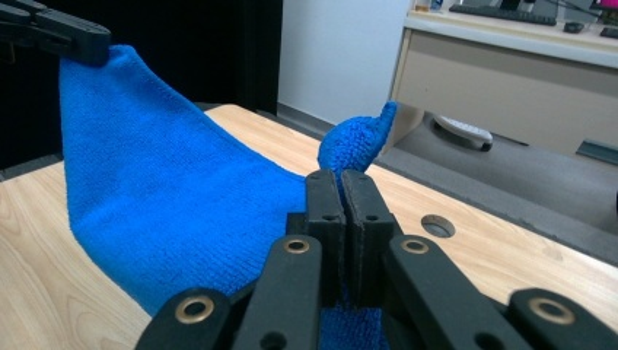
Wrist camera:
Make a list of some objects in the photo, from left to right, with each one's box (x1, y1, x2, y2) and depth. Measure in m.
1. black curtain: [0, 0, 283, 169], 1.621 m
2. white desk: [392, 1, 618, 155], 1.220 m
3. white power strip: [434, 115, 493, 152], 1.864 m

